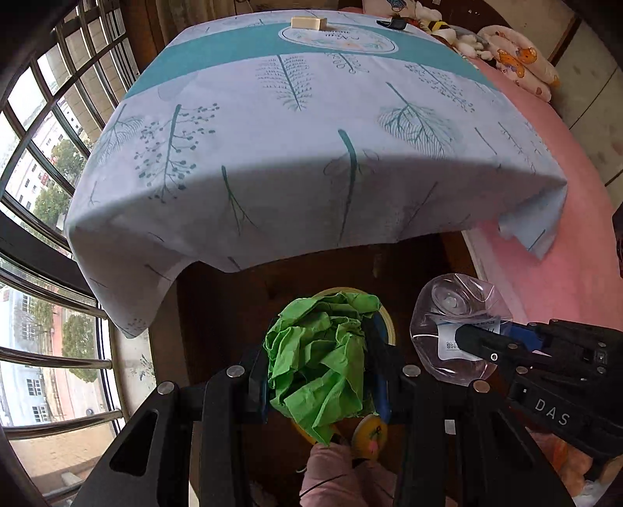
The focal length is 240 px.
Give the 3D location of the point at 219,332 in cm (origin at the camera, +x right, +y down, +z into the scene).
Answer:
(-33.7, 21.7, 72.3)

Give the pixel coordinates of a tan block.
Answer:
(306,22)

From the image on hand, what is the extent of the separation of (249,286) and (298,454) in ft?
1.977

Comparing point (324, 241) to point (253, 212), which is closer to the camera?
point (253, 212)

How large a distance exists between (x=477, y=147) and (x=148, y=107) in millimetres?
362

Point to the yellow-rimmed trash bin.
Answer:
(385, 319)

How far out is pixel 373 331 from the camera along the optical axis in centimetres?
9.8

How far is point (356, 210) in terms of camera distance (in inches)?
8.27

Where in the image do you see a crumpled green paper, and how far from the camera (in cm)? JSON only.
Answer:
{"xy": [322, 358], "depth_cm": 8.5}

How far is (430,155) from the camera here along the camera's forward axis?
16.9cm

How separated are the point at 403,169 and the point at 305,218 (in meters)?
0.092

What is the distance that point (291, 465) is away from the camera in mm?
597

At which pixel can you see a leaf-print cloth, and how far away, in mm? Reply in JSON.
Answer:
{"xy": [311, 129], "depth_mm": 165}

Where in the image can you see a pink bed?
(564, 254)

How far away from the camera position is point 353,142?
0.164 m

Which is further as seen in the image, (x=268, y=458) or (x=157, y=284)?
(x=268, y=458)

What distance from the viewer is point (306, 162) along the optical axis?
0.154 metres

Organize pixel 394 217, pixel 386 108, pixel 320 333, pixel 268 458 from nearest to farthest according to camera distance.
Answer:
pixel 320 333, pixel 386 108, pixel 394 217, pixel 268 458

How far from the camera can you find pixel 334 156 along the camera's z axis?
157 mm

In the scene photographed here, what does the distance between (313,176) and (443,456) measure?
6.56 inches

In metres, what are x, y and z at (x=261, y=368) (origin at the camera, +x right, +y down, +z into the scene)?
(-0.022, 0.037, 0.080)

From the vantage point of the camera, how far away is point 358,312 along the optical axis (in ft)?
0.360
